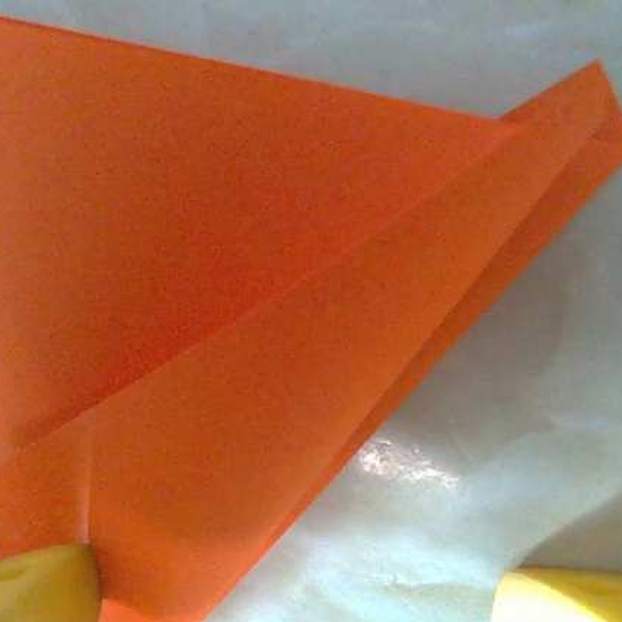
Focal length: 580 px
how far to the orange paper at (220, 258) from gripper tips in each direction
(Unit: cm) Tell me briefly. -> Go 1.5 centimeters left, 5.1 centimeters up and 0.6 centimeters forward.
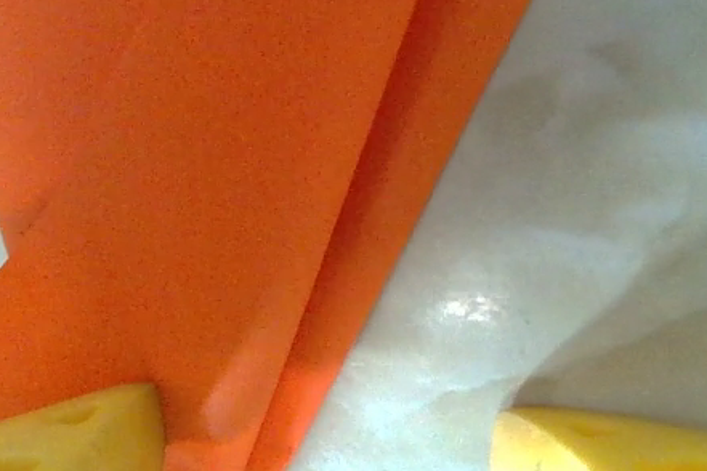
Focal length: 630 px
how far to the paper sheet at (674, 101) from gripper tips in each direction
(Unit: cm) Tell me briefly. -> Go 3.3 centimeters right, 5.1 centimeters up and 0.6 centimeters back.
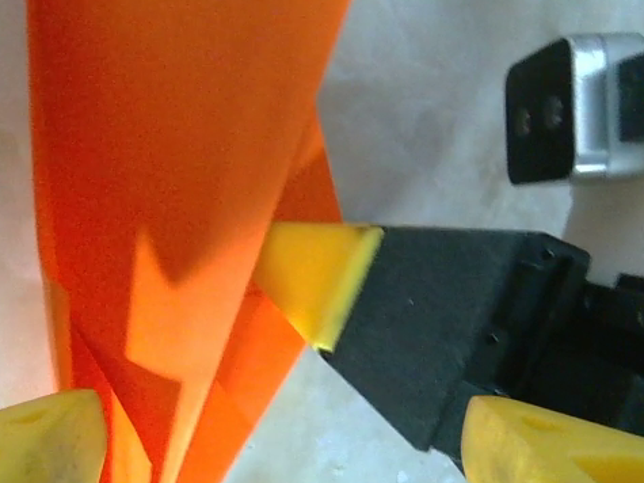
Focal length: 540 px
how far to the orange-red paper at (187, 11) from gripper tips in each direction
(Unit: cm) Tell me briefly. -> Go 2.5 centimeters left, 6.1 centimeters up and 7.8 centimeters forward.
